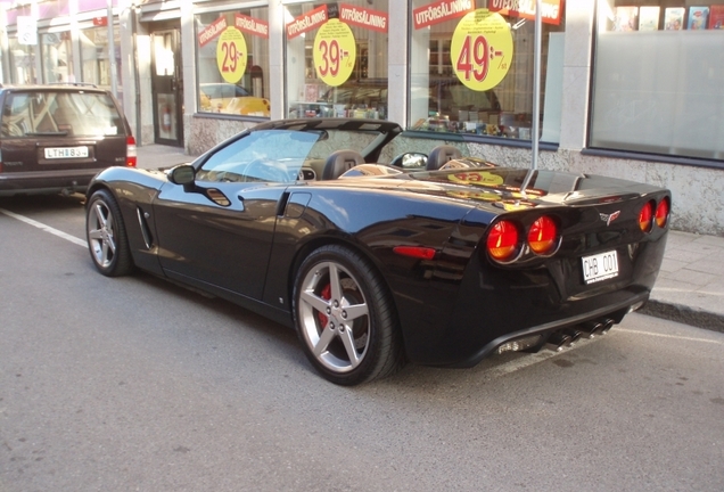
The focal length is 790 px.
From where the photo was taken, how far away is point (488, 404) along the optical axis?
4.06 m

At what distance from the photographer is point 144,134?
1852 centimetres

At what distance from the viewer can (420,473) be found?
3336 millimetres

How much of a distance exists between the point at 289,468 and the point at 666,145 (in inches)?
265

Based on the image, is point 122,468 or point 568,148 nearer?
point 122,468

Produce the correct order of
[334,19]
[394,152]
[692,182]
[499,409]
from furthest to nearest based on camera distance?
1. [334,19]
2. [692,182]
3. [394,152]
4. [499,409]

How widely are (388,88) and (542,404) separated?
835cm

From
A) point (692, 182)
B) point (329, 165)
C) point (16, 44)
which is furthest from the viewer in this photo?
point (16, 44)

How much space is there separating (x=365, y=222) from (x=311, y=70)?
9.84 m

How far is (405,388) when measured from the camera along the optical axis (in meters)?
4.25

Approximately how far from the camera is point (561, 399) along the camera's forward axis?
163 inches

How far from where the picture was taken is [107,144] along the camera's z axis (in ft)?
32.9

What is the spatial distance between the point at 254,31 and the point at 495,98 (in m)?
5.94

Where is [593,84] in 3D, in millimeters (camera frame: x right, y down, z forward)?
(2689, -1870, 9219)

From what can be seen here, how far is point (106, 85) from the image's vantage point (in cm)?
2058

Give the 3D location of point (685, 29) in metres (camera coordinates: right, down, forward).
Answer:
(3.43, -2.30, 8.41)

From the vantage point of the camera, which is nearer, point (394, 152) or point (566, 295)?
point (566, 295)

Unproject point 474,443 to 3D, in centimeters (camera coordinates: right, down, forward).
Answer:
(51, 90, 362)

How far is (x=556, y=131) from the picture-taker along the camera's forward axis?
31.8 feet

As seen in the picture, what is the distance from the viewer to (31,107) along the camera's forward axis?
31.4ft

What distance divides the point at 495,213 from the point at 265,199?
5.50 ft

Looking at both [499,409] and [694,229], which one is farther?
[694,229]

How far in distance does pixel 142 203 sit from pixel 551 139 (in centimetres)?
555
